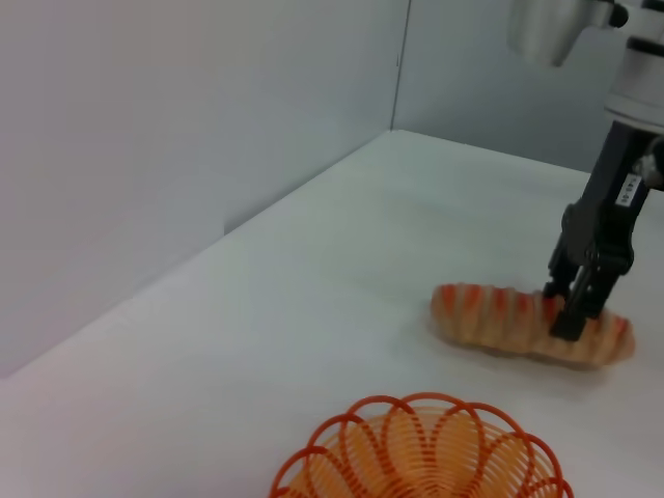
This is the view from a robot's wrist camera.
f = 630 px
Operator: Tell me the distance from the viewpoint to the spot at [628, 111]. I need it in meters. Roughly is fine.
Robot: The spot at [628, 111] sits about 0.34 meters away.
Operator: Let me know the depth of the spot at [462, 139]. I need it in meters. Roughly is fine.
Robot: It's roughly 0.85 meters from the lens.
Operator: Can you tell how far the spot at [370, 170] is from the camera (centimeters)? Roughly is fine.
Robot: Maybe 74 centimeters.
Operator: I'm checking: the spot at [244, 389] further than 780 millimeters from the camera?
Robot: no
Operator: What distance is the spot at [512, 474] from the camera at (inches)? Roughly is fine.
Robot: Maybe 13 inches.
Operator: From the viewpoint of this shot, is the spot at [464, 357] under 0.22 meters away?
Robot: no
